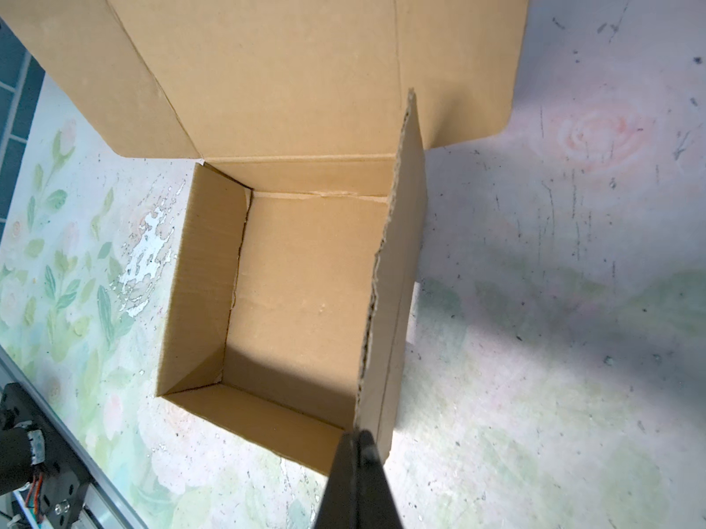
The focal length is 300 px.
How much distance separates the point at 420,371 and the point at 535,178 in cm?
13.0

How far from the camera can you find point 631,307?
154 mm

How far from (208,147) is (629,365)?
0.251 meters

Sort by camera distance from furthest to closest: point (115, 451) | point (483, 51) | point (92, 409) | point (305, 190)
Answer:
point (92, 409), point (115, 451), point (305, 190), point (483, 51)

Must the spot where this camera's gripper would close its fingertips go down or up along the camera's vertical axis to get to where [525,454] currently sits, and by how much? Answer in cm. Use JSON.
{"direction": "down", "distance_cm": 4.6}

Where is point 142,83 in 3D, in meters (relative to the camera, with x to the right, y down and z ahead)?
(-0.104, -0.084, 0.151)

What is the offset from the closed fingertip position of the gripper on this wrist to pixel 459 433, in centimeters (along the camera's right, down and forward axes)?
(6.6, 4.2, 8.6)

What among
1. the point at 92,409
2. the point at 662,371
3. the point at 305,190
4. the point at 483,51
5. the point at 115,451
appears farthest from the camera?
the point at 92,409

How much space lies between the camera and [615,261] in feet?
0.521

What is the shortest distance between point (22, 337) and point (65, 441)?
0.166 meters

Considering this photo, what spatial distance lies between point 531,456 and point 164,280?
32.9cm

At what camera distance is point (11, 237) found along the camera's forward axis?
440mm

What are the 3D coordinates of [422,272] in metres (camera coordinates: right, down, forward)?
(0.046, 0.006, 0.197)

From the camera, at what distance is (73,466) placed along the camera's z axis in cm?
31.3

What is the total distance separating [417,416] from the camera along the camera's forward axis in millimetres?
189

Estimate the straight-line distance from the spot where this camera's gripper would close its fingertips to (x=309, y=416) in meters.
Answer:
0.135

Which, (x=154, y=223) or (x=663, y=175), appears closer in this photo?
(x=663, y=175)

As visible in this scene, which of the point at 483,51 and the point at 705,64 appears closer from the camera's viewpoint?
the point at 483,51

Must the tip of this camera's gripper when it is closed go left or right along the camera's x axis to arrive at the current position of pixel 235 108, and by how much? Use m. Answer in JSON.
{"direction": "left", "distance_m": 0.057}

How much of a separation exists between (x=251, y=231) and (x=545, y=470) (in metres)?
0.248

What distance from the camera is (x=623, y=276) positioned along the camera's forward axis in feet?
0.514

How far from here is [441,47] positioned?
0.109m

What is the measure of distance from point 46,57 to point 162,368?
175 mm

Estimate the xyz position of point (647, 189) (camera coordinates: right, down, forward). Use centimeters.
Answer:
(15.3, -3.7, 15.7)

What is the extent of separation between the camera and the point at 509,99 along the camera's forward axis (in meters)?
0.117

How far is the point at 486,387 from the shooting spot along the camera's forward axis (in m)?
0.176
